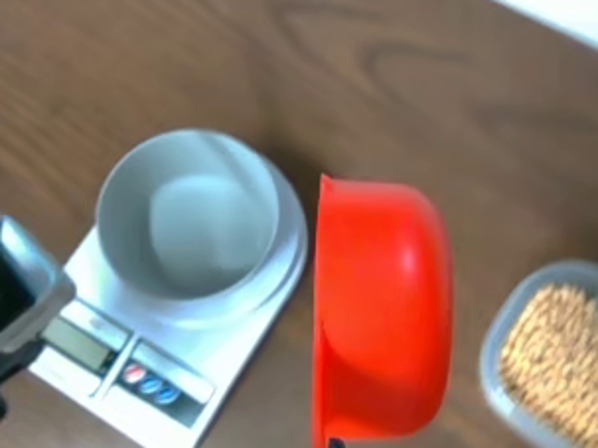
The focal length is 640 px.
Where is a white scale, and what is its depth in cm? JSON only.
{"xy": [147, 356], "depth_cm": 45.9}
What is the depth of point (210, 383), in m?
0.453
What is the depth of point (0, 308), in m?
0.240
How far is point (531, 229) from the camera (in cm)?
49.9
